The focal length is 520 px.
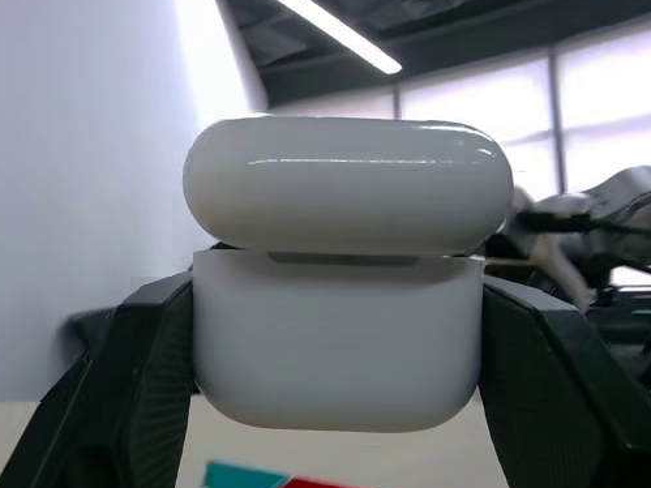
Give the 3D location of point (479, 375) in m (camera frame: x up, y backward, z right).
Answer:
(-0.023, -0.089, 0.026)

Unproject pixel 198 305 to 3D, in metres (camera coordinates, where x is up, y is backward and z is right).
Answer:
(-0.011, -0.088, -0.022)

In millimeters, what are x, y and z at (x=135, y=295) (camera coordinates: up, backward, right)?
(-8, -83, -31)

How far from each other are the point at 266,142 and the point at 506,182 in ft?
0.12

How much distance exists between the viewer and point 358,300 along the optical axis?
8.5 centimetres

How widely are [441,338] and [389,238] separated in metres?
0.02

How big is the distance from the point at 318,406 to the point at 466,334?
0.089ft

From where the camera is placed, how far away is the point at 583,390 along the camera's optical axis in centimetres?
6.2

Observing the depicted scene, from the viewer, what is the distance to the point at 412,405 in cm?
8.5

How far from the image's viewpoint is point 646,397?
0.205 ft

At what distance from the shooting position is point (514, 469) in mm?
78

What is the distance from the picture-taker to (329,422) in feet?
0.28

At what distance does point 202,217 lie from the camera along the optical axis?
0.08 m

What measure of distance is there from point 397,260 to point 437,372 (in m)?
0.02

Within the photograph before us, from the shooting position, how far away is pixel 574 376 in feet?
0.21

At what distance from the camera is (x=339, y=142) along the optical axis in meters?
0.08

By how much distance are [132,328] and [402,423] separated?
0.152ft
